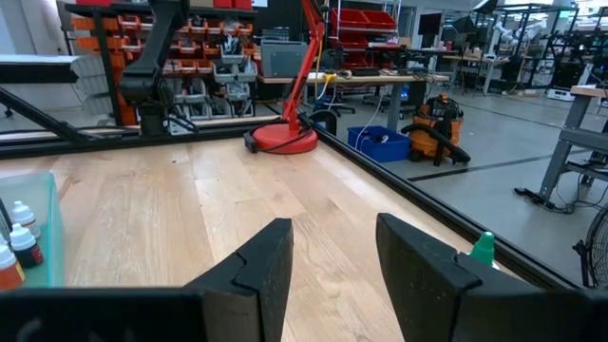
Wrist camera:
Question: When the gripper slides sideways to push the white cap near (22,237), which side of the gripper leads, right or left, from the camera's view?
Answer: left

Question: If this image were mirrored top-to-bottom, would the white cap near (22,237) then be to the left or right of the green cap near (480,248)?
Answer: left

